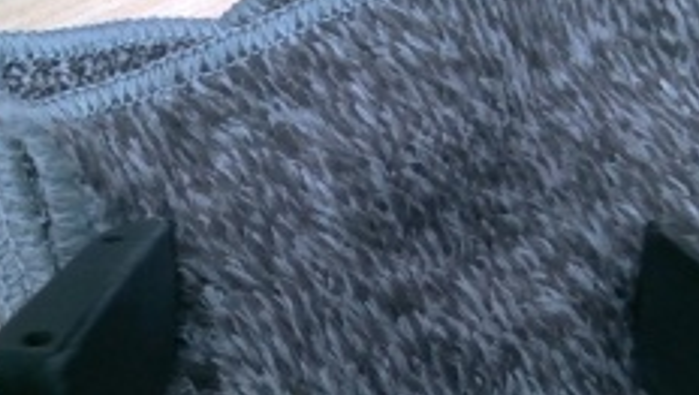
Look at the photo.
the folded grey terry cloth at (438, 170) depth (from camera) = 3.9 in
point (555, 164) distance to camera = 4.0 in
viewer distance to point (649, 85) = 4.3 in
